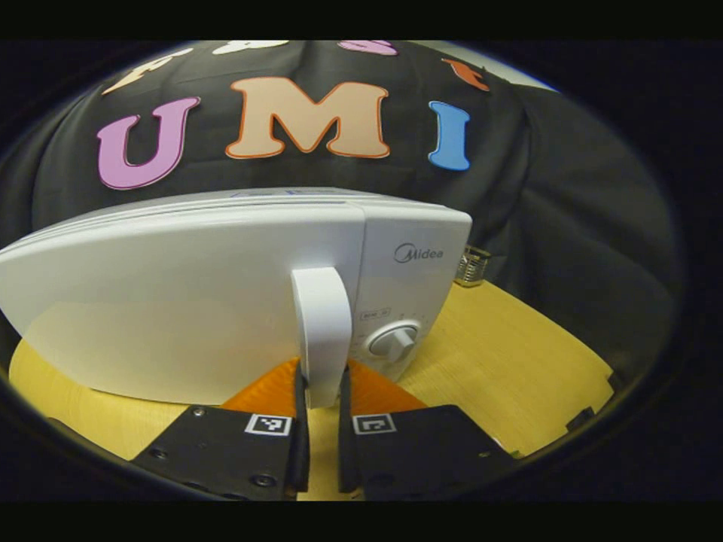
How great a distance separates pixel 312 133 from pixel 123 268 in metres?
0.50

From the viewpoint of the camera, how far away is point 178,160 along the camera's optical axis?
35.5cm

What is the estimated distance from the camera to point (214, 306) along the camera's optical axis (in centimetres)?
10.0

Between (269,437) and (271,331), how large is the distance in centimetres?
7.0

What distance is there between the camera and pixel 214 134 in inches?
14.17

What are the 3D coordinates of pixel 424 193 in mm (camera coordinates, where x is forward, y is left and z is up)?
(616, -179, 241)

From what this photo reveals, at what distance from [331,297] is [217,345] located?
0.08m

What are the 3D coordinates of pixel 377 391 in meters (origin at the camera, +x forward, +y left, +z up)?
(0.098, -0.010, -0.062)

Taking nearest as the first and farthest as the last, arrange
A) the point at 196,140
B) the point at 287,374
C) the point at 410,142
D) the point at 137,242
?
the point at 137,242 → the point at 287,374 → the point at 196,140 → the point at 410,142

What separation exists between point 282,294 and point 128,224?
87mm

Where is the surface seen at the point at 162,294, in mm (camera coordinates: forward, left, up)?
(88, 97, -13)

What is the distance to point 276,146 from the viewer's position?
42.9 cm

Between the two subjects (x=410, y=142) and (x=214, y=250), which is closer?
(x=214, y=250)

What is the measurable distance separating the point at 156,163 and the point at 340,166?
43.2 cm

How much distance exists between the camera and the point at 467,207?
649mm

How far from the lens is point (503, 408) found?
20.9 centimetres

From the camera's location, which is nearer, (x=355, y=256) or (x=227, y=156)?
(x=355, y=256)

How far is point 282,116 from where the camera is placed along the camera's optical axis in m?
0.39

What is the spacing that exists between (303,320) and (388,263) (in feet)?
0.18

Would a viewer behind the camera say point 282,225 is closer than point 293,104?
Yes

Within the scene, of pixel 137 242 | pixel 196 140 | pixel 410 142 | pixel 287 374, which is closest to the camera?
pixel 137 242

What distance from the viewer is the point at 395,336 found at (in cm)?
15.0

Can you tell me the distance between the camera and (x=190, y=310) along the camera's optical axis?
0.10 meters
